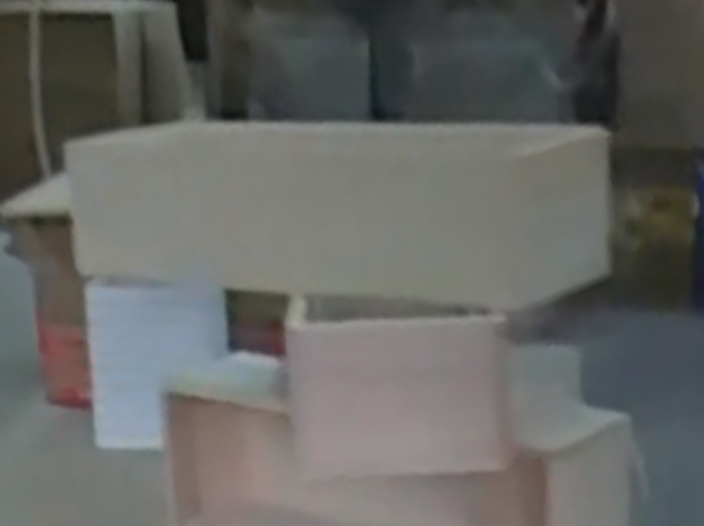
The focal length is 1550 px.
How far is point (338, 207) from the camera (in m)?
0.964
